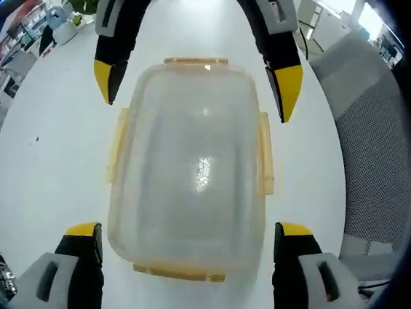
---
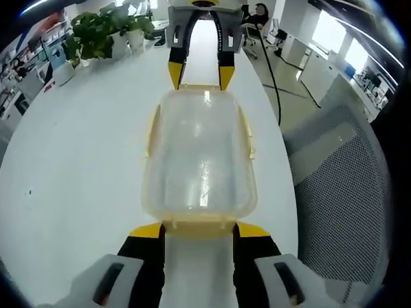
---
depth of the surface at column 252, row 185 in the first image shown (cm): 16.8
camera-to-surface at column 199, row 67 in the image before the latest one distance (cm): 22.2
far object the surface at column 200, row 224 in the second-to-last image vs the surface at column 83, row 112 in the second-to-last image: surface at column 83, row 112 in the second-to-last image
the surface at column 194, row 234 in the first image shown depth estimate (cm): 15.2
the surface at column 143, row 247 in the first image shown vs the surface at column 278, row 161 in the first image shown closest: surface at column 143, row 247 in the first image shown
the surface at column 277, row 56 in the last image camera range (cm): 263.6
